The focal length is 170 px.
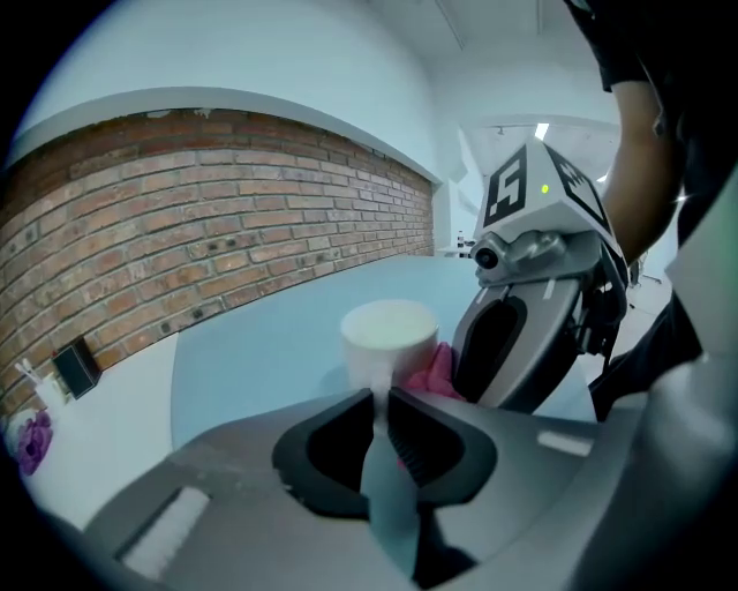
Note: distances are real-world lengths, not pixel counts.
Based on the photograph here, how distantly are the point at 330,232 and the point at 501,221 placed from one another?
0.751 m

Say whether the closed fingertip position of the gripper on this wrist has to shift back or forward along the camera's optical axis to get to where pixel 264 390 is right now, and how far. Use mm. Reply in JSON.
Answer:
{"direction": "forward", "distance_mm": 81}

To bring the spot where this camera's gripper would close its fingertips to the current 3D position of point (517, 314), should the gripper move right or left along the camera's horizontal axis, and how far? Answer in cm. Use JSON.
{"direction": "right", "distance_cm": 8.1}

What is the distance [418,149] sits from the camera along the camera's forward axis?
1009mm

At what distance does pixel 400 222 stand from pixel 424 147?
0.688 metres

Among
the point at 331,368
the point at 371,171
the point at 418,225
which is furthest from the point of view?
the point at 418,225

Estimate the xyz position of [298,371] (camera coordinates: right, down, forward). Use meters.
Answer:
(-0.106, 0.100, 0.225)

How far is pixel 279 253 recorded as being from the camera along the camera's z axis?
0.583 meters

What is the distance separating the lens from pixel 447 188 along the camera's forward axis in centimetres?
150.4

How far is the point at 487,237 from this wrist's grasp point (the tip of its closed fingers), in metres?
0.126

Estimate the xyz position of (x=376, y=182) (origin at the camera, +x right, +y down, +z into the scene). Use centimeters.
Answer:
(1.9, -70.4, 92.8)

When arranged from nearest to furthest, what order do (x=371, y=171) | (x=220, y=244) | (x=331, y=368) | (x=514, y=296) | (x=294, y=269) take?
(x=514, y=296) < (x=331, y=368) < (x=220, y=244) < (x=294, y=269) < (x=371, y=171)

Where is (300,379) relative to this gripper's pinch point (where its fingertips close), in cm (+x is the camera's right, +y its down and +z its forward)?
(-10.5, 5.2, 10.2)

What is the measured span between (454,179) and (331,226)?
5.455 feet

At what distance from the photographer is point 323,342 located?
29.0 centimetres

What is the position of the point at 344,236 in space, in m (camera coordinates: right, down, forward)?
(-0.142, -0.316, 0.817)

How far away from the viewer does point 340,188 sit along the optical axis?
0.742 metres

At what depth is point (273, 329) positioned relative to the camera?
0.344m

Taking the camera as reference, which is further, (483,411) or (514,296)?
(514,296)

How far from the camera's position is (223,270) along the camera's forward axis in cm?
44.0

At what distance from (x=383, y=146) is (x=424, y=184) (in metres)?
0.845

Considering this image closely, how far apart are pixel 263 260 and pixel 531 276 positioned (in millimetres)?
674

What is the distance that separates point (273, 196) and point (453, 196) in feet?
5.815

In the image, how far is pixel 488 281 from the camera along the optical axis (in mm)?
132

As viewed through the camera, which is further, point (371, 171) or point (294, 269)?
point (371, 171)

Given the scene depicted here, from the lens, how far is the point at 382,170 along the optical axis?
94.5 cm

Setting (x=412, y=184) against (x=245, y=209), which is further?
(x=412, y=184)
